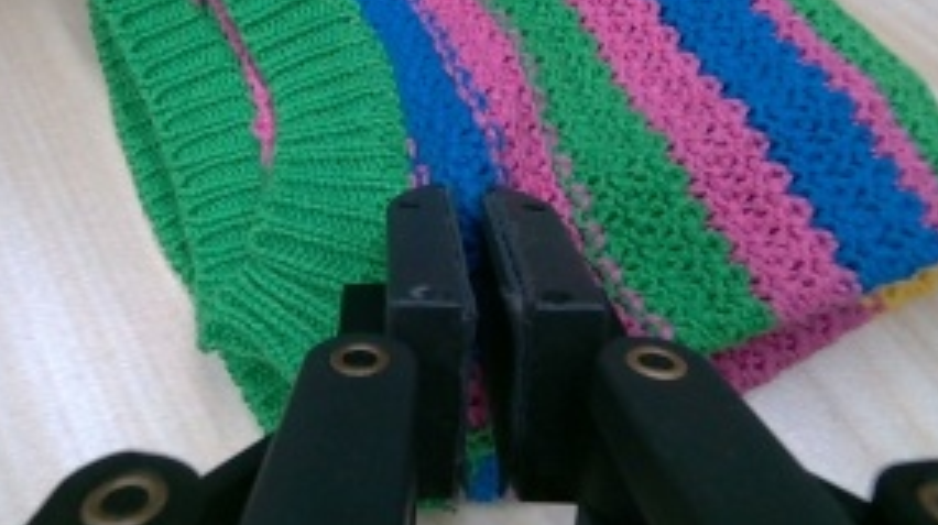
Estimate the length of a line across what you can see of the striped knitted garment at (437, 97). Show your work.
Actual span ~ 13.0 cm
Edges: (115, 124), (892, 59)
Span in pixels = sqrt((892 - 115)**2 + (124 - 59)**2) = 780 px
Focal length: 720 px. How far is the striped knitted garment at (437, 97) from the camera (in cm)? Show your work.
Depth = focal length * actual span / span in pixels = 720 * 13.0 / 780 = 12.0 cm
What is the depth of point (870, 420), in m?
0.12
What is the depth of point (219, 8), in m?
0.13
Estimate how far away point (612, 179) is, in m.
0.10
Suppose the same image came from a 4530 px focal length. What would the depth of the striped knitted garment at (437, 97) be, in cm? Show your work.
Depth = focal length * actual span / span in pixels = 4530 * 13.0 / 780 = 75.5 cm
